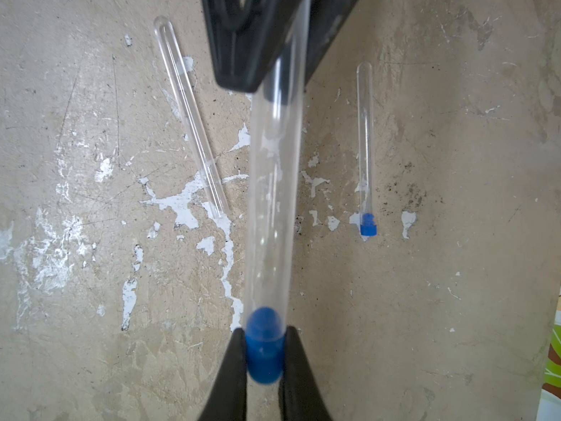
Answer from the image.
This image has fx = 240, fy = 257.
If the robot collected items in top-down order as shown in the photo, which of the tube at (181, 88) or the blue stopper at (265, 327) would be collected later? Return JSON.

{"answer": "the blue stopper"}

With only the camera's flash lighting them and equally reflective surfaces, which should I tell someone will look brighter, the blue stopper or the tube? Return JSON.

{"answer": "the blue stopper"}

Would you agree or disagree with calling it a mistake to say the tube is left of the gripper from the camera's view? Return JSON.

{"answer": "disagree"}

